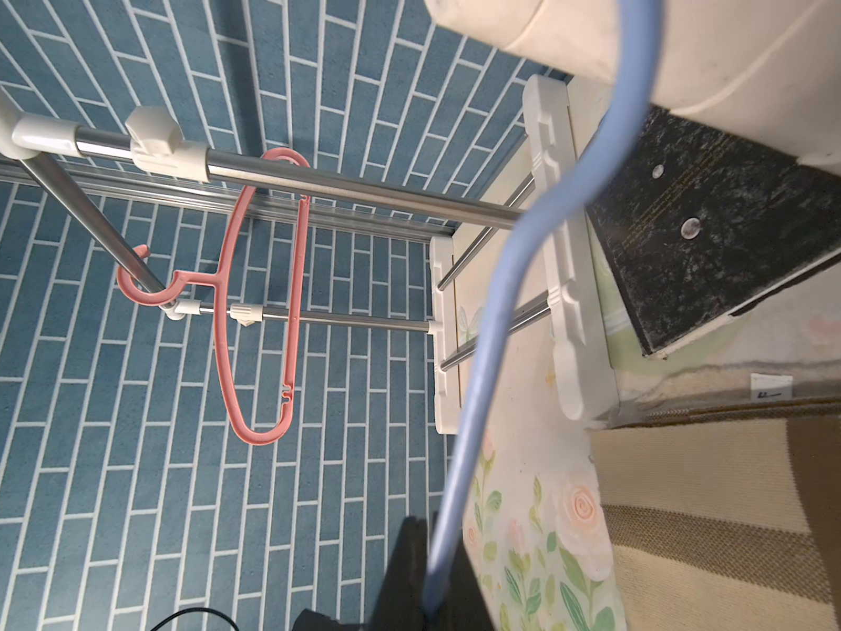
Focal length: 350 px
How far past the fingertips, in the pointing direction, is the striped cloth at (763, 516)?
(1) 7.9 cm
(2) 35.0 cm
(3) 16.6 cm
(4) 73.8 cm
(1) 7.9 cm

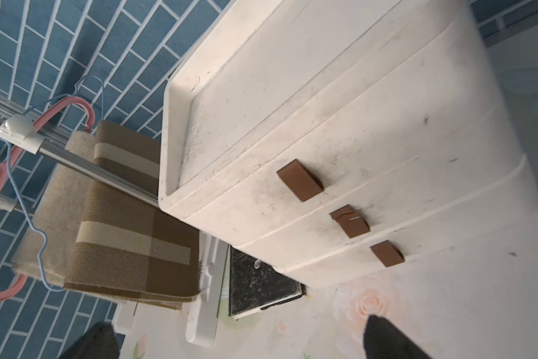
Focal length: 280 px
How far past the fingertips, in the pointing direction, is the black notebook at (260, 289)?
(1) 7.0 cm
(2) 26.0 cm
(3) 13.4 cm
(2) 26.0 cm

